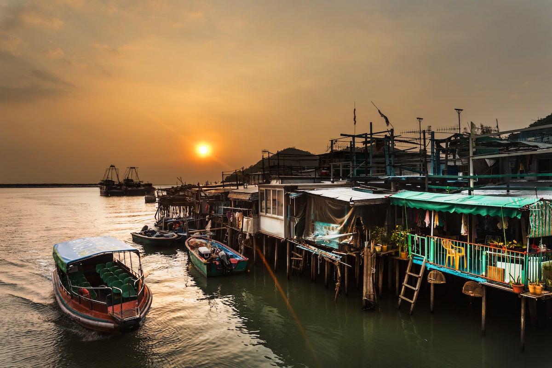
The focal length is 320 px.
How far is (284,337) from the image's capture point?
11875 millimetres

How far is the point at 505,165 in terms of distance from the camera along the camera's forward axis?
1869cm

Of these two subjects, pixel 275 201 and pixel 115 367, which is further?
pixel 275 201

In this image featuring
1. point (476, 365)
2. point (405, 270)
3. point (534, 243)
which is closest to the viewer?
point (476, 365)

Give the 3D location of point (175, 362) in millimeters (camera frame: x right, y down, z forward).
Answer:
(-3263, 5829, 10406)

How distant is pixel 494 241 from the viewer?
1138 centimetres

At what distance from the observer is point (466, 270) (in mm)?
11094

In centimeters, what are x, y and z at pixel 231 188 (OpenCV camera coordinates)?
(-448, 49, 3219)

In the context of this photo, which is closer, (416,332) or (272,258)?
(416,332)

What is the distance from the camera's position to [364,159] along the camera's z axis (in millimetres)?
28031

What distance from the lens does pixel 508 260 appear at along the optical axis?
393 inches

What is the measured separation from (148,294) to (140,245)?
1828cm

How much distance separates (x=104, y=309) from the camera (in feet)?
39.8

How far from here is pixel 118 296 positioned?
1288 centimetres

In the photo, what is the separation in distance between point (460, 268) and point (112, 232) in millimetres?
39416

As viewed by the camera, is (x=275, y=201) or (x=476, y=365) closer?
(x=476, y=365)

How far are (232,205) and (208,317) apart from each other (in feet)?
43.4

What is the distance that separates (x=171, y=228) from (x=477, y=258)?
30.5 metres

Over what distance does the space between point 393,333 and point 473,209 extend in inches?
206

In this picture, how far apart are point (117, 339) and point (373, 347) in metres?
9.27

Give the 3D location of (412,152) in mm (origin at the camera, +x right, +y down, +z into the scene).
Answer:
(9437, -2141, 22000)

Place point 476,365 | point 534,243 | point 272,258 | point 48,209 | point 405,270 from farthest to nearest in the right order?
point 48,209
point 272,258
point 405,270
point 534,243
point 476,365

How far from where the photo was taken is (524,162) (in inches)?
692
